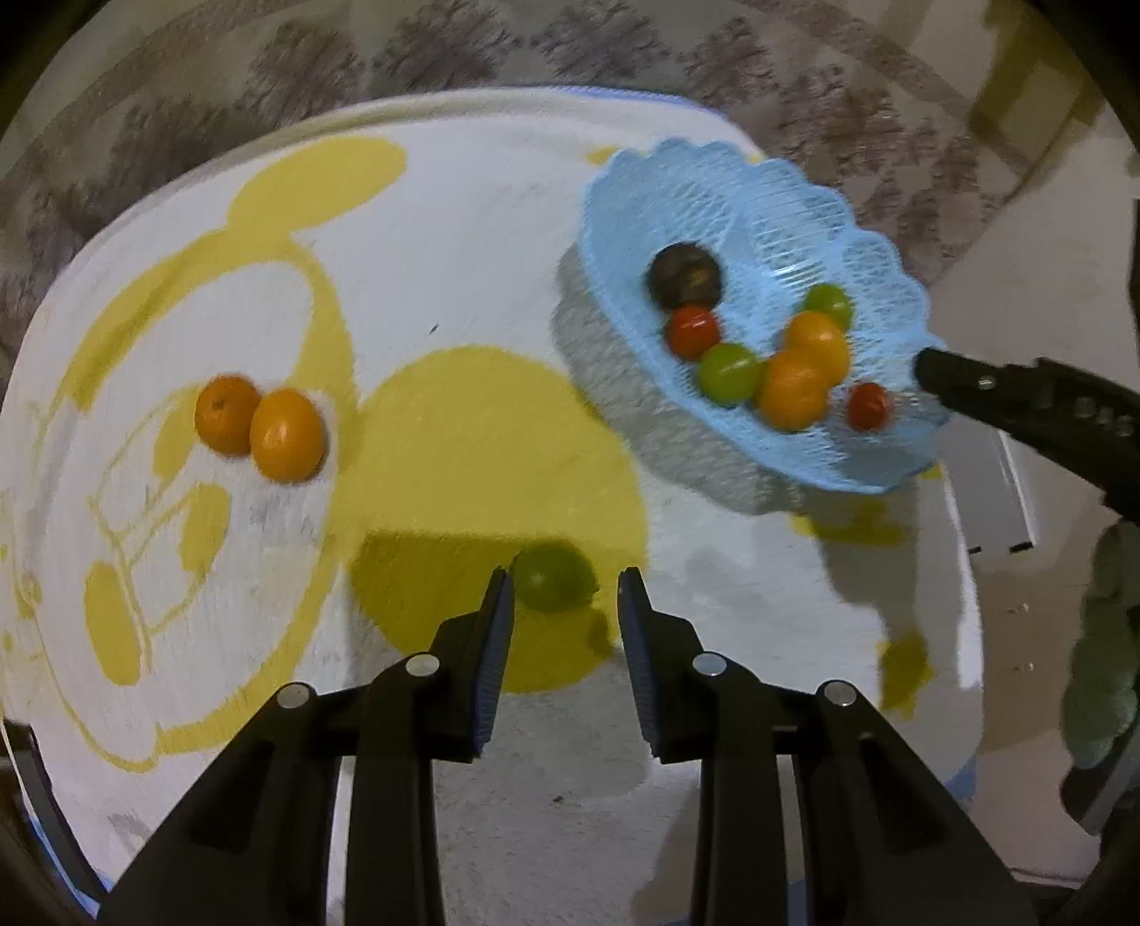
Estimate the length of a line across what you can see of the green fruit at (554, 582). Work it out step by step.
True size ≈ 3.0 cm
Edge pixels: (547, 539), (560, 612)
Size in the image = √((560 - 547)² + (612 - 539)²) = 74 px
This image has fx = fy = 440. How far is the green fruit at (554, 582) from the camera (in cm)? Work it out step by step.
Distance from the camera = focal length · true size / size in the image = 440 · 3.0 / 74 = 17.8 cm
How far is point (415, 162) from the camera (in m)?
0.246
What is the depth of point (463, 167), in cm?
24.4
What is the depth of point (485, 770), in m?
0.147
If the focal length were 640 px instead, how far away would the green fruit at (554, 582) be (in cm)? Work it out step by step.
Distance from the camera = focal length · true size / size in the image = 640 · 3.0 / 74 = 25.9 cm
